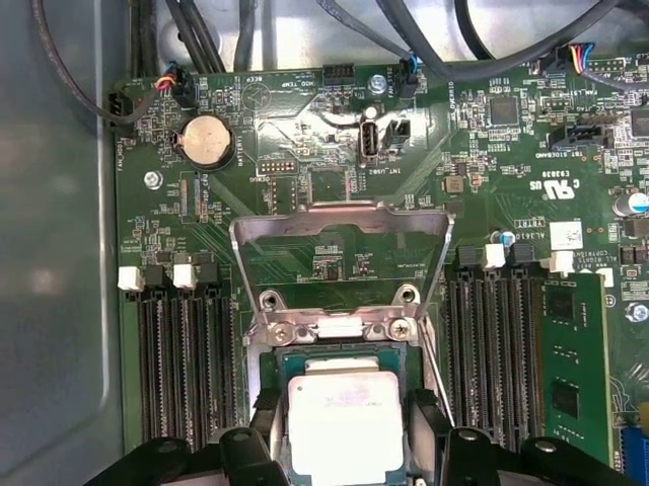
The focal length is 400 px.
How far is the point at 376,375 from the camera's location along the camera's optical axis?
0.511 feet

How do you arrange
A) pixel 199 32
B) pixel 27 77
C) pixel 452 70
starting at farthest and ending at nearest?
pixel 199 32, pixel 452 70, pixel 27 77

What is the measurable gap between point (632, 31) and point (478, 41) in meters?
0.072

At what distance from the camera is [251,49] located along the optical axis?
18.3 centimetres

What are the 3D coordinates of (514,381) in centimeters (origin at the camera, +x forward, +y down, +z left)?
(15.8, 5.3, -7.6)

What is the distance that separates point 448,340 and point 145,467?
0.115 meters

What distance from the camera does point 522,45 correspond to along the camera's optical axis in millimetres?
179

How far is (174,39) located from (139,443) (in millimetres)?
176

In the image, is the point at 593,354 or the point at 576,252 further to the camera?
the point at 576,252

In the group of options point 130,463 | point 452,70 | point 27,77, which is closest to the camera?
point 130,463

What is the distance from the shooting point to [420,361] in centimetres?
16.0

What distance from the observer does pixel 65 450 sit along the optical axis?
0.132 metres

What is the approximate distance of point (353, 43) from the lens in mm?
180

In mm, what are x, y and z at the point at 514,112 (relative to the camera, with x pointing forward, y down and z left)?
(165, -56, -80)

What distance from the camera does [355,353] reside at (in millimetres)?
158

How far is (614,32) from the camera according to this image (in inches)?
6.96

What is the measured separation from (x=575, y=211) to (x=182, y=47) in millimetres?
186

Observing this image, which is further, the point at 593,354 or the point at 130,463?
the point at 593,354

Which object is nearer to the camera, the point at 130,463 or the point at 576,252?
the point at 130,463

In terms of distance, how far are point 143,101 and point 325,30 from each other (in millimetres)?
87

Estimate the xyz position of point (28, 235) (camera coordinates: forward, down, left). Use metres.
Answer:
(0.120, -0.004, 0.088)

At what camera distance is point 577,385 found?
5.43 inches

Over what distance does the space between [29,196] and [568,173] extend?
0.641 ft
